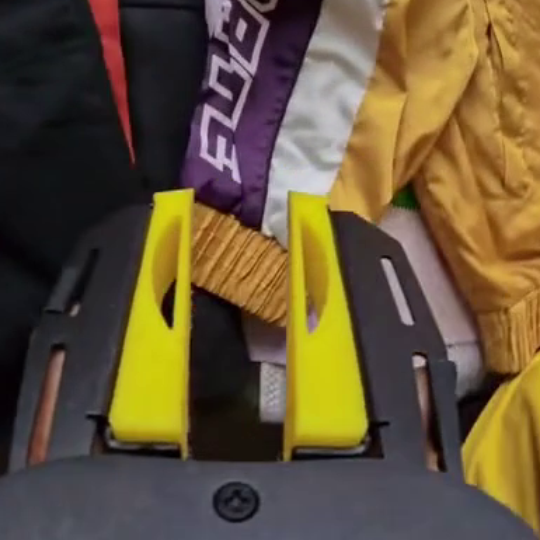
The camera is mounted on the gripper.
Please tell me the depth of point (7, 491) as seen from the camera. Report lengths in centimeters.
5 centimetres
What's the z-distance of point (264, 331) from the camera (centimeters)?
24 centimetres
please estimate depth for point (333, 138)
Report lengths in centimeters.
20 centimetres
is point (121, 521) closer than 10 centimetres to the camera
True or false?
true
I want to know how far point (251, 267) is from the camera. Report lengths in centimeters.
21 centimetres
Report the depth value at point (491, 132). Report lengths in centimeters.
22 centimetres
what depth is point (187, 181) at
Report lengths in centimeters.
20 centimetres
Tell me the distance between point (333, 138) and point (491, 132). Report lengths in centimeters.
12 centimetres
